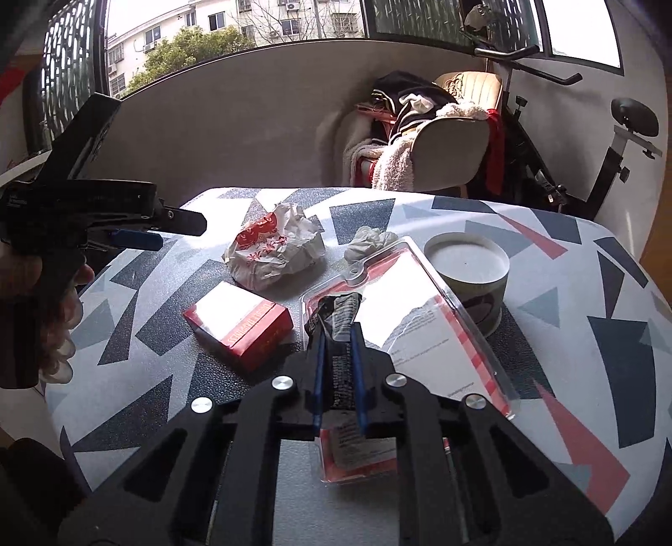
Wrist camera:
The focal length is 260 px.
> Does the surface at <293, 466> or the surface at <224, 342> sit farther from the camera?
the surface at <224, 342>
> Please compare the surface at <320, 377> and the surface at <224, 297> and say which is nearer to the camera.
the surface at <320, 377>
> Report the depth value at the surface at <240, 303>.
20.6 centimeters
